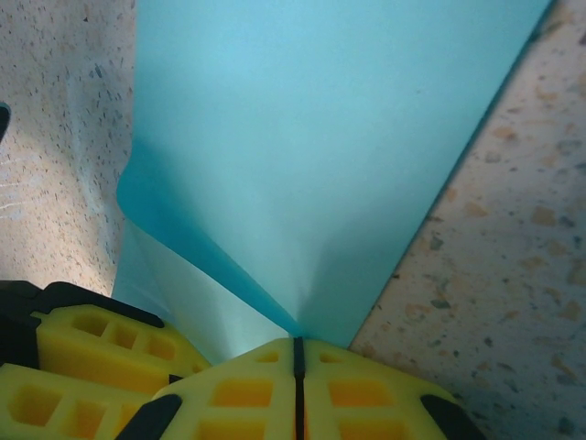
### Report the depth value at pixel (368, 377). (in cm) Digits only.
6.8

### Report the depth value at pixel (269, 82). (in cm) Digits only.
7.7

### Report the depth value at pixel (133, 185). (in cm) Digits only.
12.7

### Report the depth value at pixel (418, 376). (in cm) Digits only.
7.3

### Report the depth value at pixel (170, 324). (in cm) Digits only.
13.3

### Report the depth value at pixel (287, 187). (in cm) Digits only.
8.2

